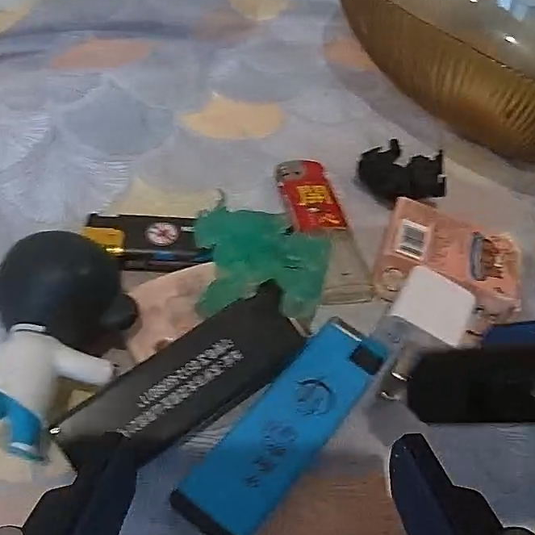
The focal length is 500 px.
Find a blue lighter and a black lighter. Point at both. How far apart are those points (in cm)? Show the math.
Blue lighter: at (277, 433), depth ≈ 13.6 cm
Black lighter: at (183, 392), depth ≈ 13.4 cm
Offset in the image plane ≈ 2.9 cm
Depth offset = 13.6 - 13.4 = 0.2 cm
Total distance = √(offset in the image plane² + depth offset²) = √(2.9² + 0.2²) = 2.9 cm
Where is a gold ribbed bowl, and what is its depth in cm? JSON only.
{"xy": [491, 90], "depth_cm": 20.4}
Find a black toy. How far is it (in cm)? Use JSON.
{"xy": [399, 171], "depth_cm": 21.9}
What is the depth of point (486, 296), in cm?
17.2
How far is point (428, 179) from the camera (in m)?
0.22
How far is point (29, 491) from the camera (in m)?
0.12
